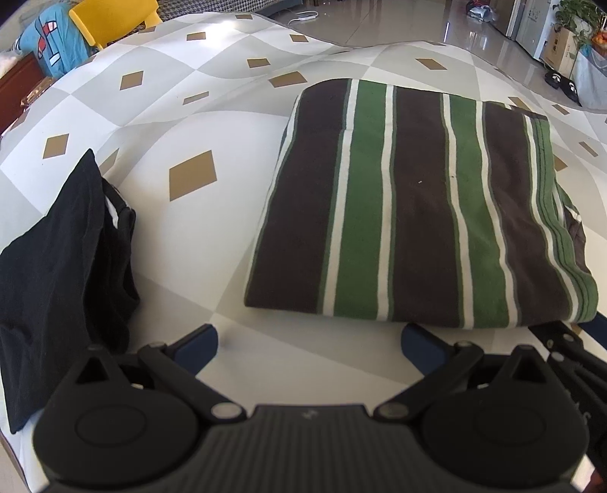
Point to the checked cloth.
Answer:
[189, 113]

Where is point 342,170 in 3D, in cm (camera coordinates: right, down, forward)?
(2.0, -5.6, 16.8)

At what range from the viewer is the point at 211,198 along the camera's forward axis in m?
0.208

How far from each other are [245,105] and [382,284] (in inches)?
9.76

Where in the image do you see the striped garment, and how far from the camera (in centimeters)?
(417,212), 15.7 centimeters

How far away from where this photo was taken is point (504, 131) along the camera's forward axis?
166mm

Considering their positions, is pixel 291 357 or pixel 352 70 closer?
pixel 291 357

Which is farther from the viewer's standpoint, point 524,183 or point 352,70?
point 352,70

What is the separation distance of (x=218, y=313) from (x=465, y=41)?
2248 mm

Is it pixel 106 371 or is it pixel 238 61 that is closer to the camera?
pixel 106 371

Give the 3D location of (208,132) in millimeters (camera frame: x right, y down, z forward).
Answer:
(-101, -130, 250)

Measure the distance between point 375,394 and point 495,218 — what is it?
131 mm

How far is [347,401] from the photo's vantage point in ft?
0.458

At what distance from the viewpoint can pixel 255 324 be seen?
0.162 meters

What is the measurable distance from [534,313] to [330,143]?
0.168 m

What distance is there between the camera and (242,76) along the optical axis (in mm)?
437

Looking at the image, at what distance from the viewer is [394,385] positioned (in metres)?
0.142

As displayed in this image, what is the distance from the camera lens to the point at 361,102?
185mm

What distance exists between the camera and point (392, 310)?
0.140 m
